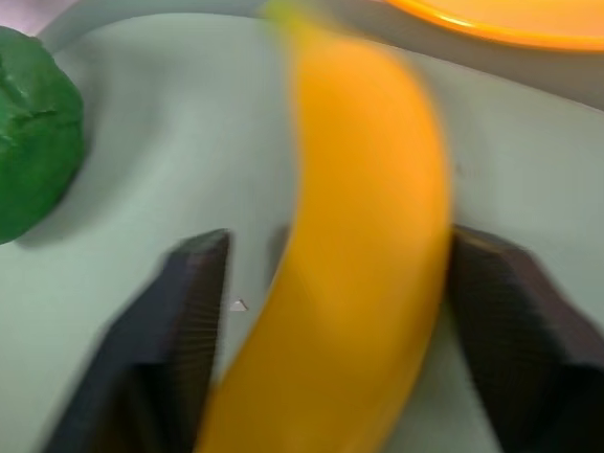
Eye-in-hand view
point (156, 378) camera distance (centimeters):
6.0
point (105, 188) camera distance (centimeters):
13.4
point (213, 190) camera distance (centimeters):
12.4
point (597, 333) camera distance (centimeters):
6.4
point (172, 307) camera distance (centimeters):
6.6
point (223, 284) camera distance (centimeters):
8.9
